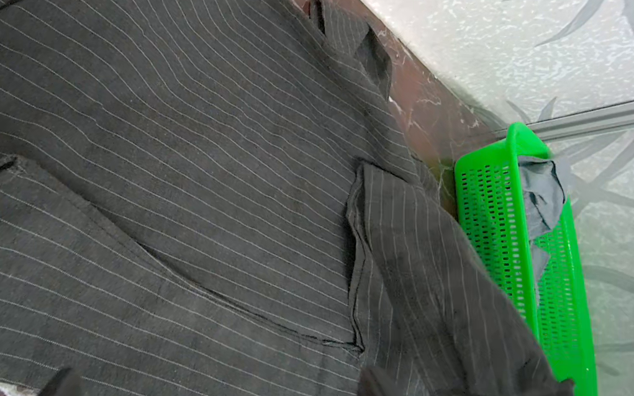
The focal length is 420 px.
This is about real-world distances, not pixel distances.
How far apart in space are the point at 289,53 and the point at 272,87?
0.04 m

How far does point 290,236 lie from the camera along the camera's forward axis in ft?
1.32

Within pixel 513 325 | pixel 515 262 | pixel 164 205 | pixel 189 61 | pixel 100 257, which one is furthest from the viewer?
pixel 515 262

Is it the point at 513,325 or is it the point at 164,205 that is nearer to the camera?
the point at 164,205

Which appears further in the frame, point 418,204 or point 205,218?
point 418,204

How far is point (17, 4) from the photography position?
0.20 meters

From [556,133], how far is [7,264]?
0.97 metres

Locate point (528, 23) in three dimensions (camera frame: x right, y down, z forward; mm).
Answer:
(305, -248, 691)

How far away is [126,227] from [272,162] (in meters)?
0.16

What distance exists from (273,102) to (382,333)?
0.798 feet

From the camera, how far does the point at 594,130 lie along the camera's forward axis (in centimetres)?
90.1

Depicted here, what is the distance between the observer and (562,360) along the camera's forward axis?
0.78m

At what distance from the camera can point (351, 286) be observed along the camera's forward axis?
0.46 metres

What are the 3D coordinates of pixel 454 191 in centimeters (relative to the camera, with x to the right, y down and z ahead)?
(20.6, -1.4, 73.1)

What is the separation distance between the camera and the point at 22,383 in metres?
0.21

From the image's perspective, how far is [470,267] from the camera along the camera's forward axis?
425 mm

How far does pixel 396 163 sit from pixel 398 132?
4.0cm

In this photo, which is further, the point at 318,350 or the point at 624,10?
the point at 624,10

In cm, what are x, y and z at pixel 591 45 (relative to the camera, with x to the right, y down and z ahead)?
(40.9, -22.6, 73.9)

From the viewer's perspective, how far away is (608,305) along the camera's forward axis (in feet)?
2.75

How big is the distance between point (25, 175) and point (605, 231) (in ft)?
3.04

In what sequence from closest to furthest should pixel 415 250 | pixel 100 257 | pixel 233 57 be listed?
pixel 100 257
pixel 233 57
pixel 415 250

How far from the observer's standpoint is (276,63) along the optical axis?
413mm
